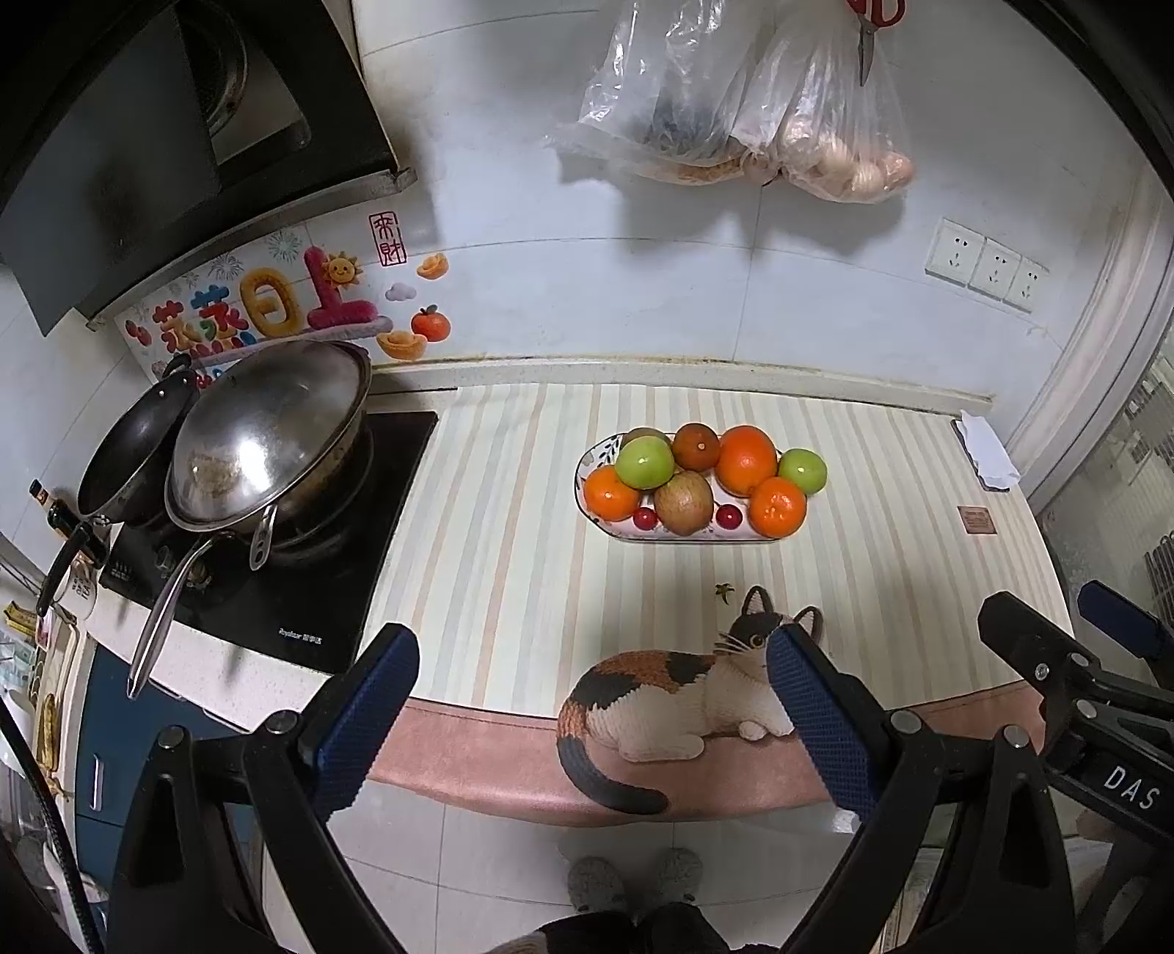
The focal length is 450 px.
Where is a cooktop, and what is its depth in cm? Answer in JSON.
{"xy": [294, 587], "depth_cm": 46.8}
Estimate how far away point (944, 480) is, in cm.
53.3
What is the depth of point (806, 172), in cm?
32.1
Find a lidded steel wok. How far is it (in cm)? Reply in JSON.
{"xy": [272, 433], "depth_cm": 39.3}
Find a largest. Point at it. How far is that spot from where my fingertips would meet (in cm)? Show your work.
Where the fingertips would meet: pixel (590, 615), depth ≈ 13.1 cm
Largest: pixel (747, 461), depth ≈ 47.3 cm
Ahead = object depth − fingertip depth = 47.3 − 13.1 = 34.2 cm
Right of the fingertips ≈ 17.2 cm
Down from the fingertips ≈ -7.6 cm
Straight-line distance = √(ahead² + right² + down²) = √(34.2² + 17.2² + (-7.6)²) = 39.0 cm
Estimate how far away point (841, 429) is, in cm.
59.6
